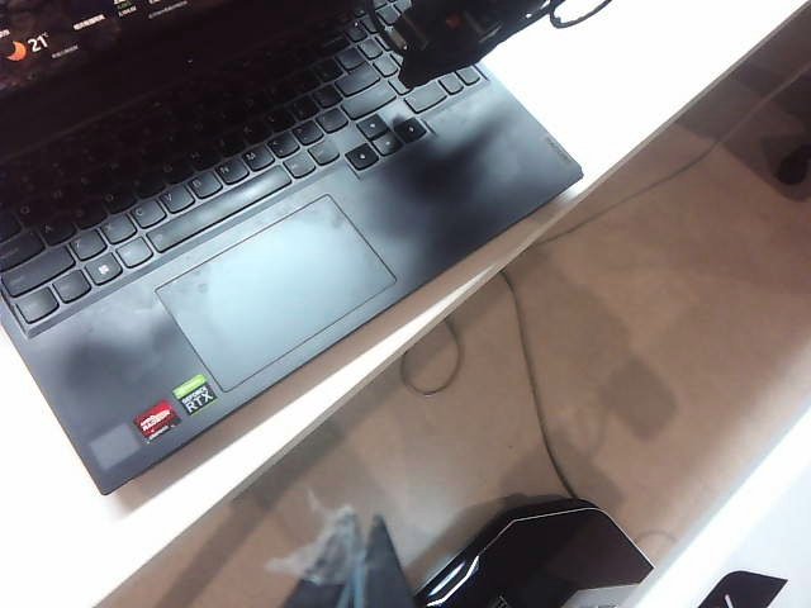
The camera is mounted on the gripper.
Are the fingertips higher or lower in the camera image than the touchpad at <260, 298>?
Lower.

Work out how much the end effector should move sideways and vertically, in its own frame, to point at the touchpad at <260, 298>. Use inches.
Left 3.4in, down 3.2in.

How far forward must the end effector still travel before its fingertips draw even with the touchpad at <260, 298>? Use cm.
About 23.6cm.

